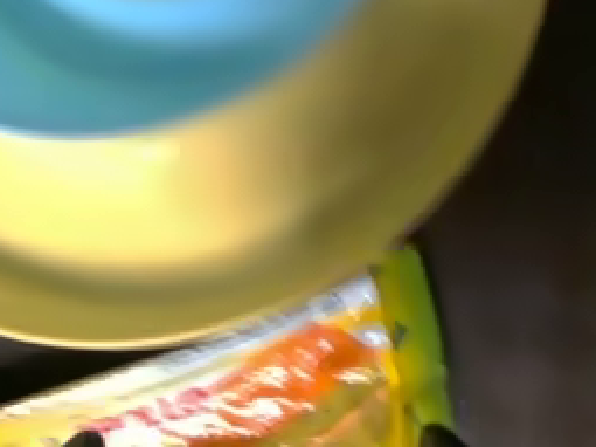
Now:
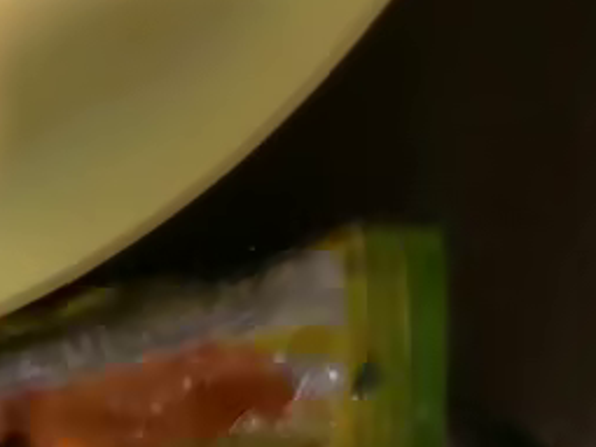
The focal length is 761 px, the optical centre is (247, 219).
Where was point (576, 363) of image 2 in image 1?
[536, 412]
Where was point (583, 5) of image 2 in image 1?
[544, 210]
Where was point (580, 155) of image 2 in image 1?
[541, 290]
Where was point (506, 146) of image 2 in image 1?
[499, 281]
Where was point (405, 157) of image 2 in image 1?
[442, 281]
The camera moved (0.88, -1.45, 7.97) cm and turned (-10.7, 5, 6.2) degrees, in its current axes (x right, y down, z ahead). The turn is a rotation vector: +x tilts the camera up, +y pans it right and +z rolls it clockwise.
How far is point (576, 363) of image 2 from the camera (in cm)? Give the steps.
Match in image 1: (536, 412)
Lens distortion: small
Without the rotation = (536, 412) rotated by (10.7, -5, -6.2) degrees = (467, 236)
Parallax in y = 236 - 363 = -127 px
Pixels from centre = 236 - 219 = 17 px
Depth = (focal length * move down - pixels from centre * move ahead) / parallax = (761 * (-1.45) - 17 * 7.97) / (-127) = (-1103.45 - 135.49) / (-127) = -1238.94 / (-127) = 9.8 cm
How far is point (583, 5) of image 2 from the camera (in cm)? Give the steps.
Match in image 1: (544, 210)
Lens distortion: small
Without the rotation = (544, 210) rotated by (10.7, -5, -6.2) degrees = (465, 40)
Parallax in x = 465 - 583 = -118 px
Pixels from centre = 465 - 247 = 218 px
Depth = (focal length * move right - pixels from centre * move ahead) / parallax = (761 * 0.88 - 218 * 7.97) / (-118) = (669.68 - 1737.46) / (-118) = -1067.78 / (-118) = 9.0 cm
